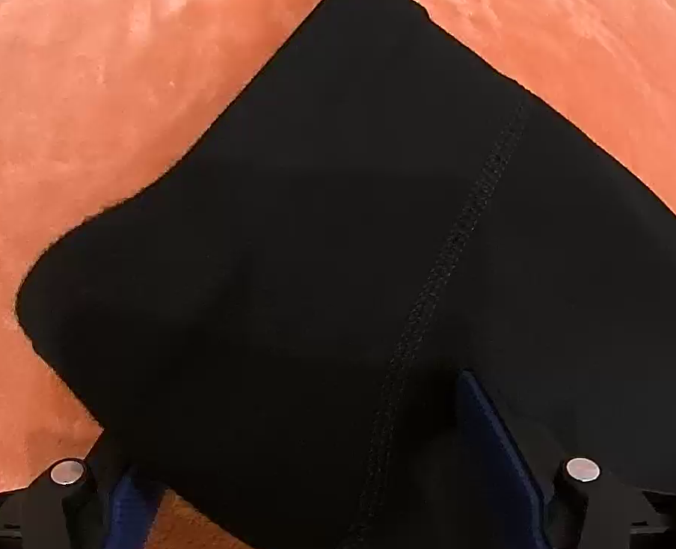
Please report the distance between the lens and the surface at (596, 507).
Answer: 6.6 cm from the camera.
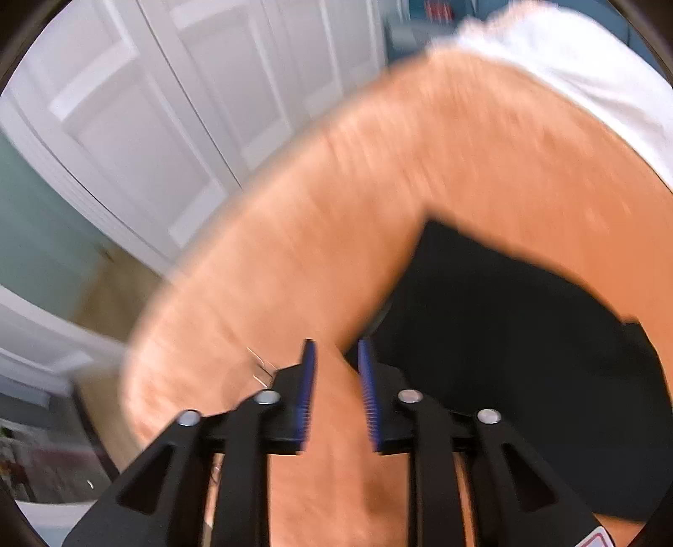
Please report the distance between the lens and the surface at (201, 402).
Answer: 21.9 cm from the camera.
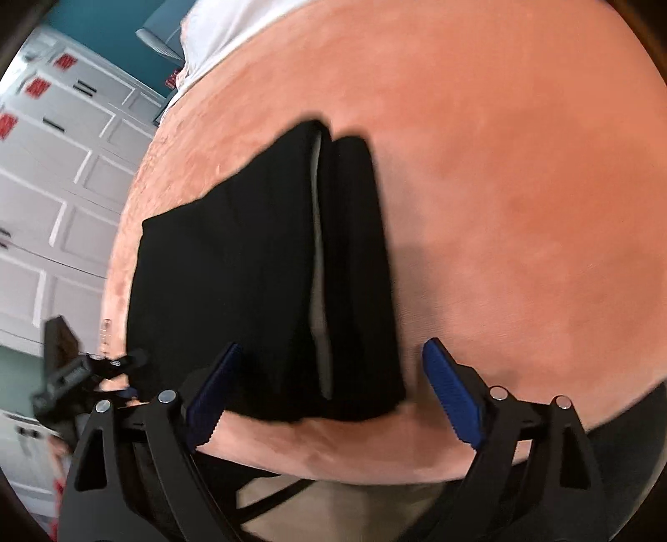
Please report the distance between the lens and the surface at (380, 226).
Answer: 13.5 cm from the camera.
